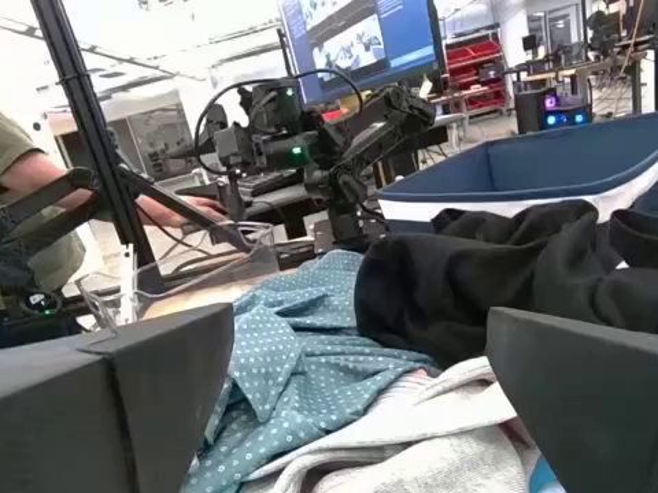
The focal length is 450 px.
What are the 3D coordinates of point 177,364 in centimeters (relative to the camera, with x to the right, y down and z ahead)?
(-2.7, 2.1, 7.8)

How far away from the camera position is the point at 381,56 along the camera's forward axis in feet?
3.666

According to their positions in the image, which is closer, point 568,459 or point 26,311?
point 568,459

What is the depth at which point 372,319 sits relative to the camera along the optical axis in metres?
0.398

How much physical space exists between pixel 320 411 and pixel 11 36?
469.9cm

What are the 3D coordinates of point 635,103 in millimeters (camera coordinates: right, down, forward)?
(3129, -1463, 4583)

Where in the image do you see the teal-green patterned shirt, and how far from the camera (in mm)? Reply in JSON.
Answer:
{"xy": [289, 370], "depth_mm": 313}

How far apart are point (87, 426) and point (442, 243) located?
1.065 ft

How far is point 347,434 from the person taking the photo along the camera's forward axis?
0.801 ft

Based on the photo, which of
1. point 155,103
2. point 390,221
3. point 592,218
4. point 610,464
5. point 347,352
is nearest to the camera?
point 610,464

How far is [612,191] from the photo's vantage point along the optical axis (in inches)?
14.50

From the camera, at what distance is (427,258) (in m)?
0.360

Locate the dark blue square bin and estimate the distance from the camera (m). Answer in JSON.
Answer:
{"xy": [538, 163], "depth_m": 0.657}

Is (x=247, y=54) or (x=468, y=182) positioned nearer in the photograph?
(x=468, y=182)

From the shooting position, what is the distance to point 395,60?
108.3 centimetres

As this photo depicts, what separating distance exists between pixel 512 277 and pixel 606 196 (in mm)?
122

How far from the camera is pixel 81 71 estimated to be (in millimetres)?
699

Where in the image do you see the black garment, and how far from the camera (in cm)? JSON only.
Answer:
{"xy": [524, 280], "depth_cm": 31.9}

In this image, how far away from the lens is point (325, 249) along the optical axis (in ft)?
2.562

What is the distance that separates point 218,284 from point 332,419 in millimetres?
529
